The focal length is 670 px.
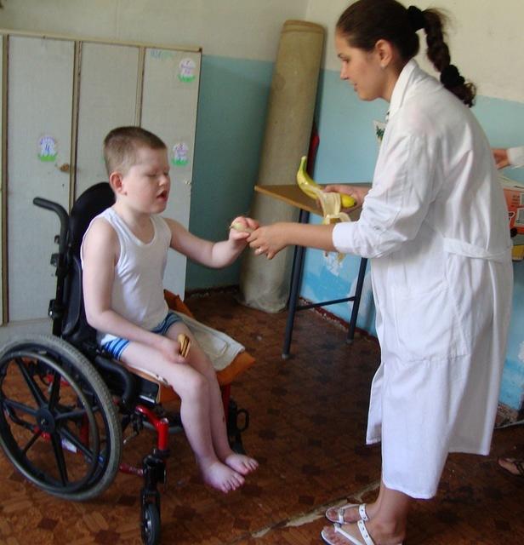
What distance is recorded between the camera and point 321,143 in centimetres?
362

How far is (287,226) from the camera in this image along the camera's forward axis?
1.73 metres

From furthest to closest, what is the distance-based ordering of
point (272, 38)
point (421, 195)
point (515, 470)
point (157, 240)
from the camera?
1. point (272, 38)
2. point (515, 470)
3. point (157, 240)
4. point (421, 195)

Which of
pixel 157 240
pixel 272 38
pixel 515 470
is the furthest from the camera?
pixel 272 38

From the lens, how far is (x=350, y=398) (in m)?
2.85

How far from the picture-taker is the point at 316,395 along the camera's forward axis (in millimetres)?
2834

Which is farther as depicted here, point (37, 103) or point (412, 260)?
point (37, 103)

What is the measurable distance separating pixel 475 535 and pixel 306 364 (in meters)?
1.17

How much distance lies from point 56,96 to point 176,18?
82cm

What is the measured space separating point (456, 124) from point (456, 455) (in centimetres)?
147

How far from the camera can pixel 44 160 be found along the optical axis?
2668mm

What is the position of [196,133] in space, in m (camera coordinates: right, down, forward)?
(-0.33, -0.70, 3.38)

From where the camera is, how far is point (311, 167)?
12.1 ft

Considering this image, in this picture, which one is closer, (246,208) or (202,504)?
(202,504)

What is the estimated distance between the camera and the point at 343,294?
3605 mm

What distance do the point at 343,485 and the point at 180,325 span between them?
810mm

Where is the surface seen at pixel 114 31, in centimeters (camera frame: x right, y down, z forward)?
(-65, -106, 296)

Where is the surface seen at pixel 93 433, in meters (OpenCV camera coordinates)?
(-0.44, 0.42, 1.75)

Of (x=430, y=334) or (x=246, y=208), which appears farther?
(x=246, y=208)

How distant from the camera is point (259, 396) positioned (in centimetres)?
275

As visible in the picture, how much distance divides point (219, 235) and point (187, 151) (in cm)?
78

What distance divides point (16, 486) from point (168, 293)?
748 millimetres

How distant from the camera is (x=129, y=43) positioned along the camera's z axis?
2.73 m
